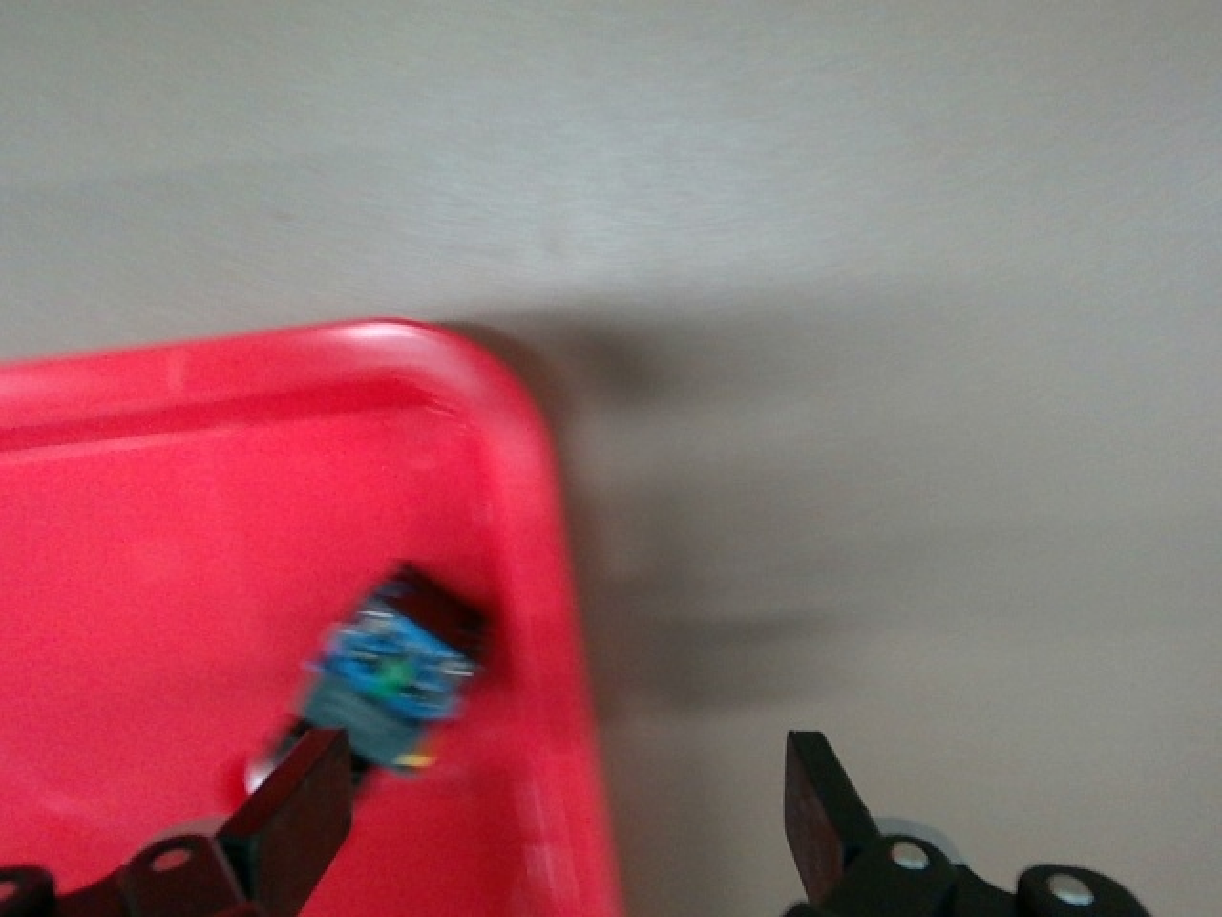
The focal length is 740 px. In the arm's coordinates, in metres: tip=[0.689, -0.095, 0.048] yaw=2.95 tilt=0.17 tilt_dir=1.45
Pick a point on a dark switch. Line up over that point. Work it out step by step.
Dark switch: pixel (398, 667)
Going straight down, the gripper lands at: (575, 681)
Offset right in the picture ~ -0.045 m
Offset up in the picture ~ 0.006 m
Picture right, in the arm's axes = (cos(yaw), sin(yaw)) = (cos(2.95), sin(2.95)) = (-0.982, 0.190)
Picture up, in the arm's axes = (-sin(yaw), cos(yaw)) = (-0.190, -0.982)
Move = offset right * picture right + offset up * picture up = -0.045 * (-0.982, 0.190) + 0.006 * (-0.190, -0.982) = (0.043, -0.014) m
New position = tip + move = (0.689, -0.095) + (0.043, -0.014) = (0.732, -0.109) m
Length of the move = sqrt(0.043**2 + (-0.014)**2) = 0.045 m
Already lined up (within 0.02 m)? 0.045 >= 0.02, so no
